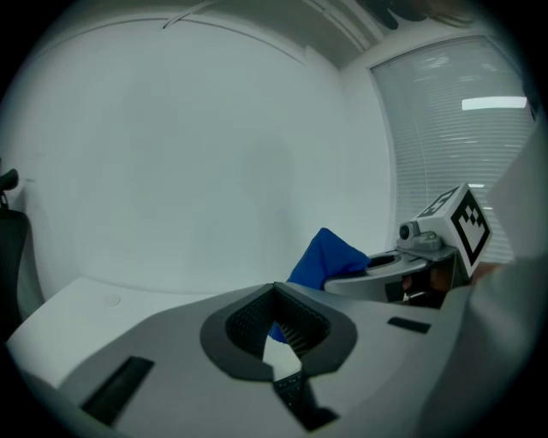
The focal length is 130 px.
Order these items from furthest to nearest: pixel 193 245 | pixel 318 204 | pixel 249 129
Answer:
1. pixel 318 204
2. pixel 249 129
3. pixel 193 245

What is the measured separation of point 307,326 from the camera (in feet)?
0.219

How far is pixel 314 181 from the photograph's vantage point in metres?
0.570

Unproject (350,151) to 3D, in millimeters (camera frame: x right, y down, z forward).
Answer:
(484, -438, 712)

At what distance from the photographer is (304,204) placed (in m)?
0.540

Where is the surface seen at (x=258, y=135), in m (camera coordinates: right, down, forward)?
(-0.064, -0.306, 0.420)

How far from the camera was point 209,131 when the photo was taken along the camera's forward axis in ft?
1.086

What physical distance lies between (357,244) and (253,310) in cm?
73.1

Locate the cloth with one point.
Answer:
(326,257)

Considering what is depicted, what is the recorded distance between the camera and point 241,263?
0.396 m

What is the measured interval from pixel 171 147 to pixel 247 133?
0.251 metres

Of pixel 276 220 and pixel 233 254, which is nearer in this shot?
pixel 233 254

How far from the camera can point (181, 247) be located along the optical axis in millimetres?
307

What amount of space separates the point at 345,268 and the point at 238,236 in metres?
0.335

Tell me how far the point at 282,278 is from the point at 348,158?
801mm

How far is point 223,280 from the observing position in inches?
14.39

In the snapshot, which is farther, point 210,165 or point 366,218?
point 366,218

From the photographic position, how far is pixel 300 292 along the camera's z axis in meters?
0.084
